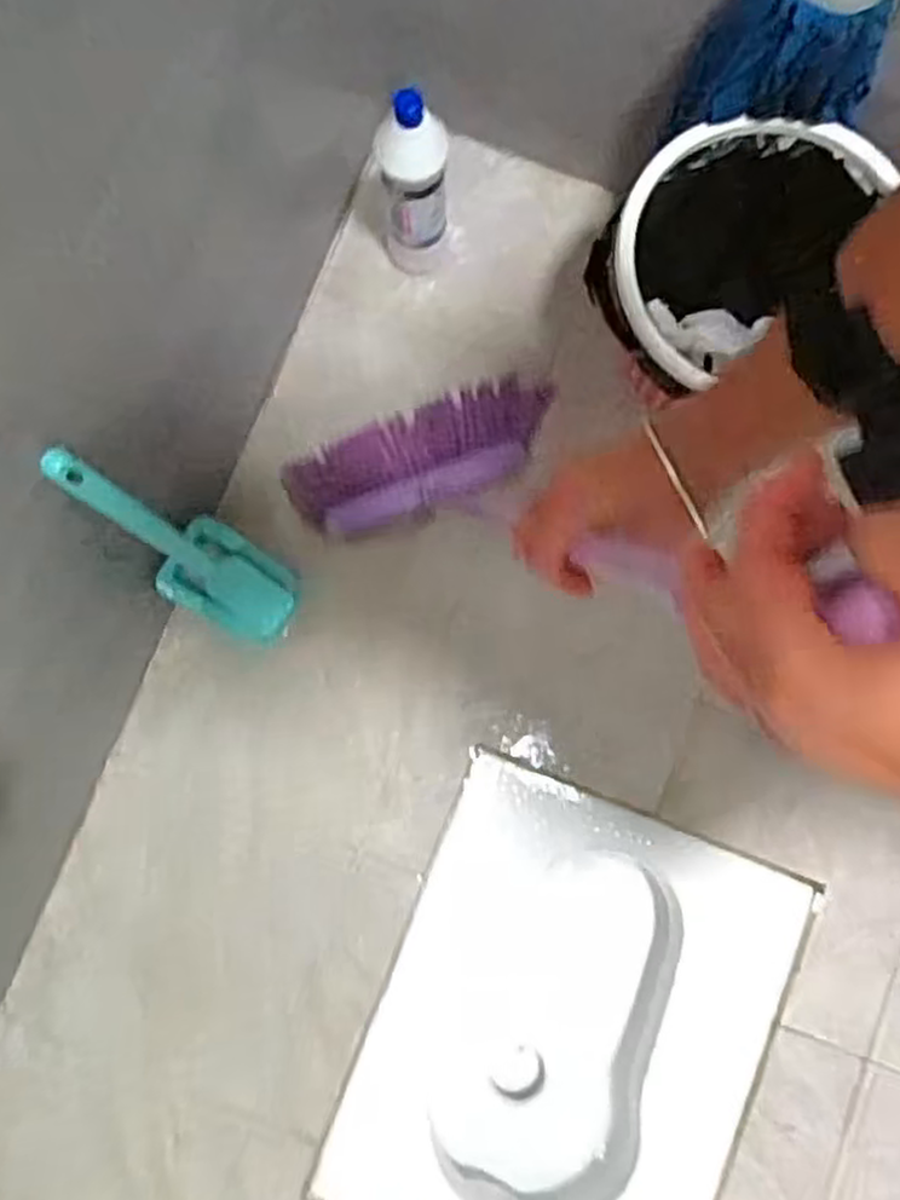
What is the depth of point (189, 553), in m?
0.806
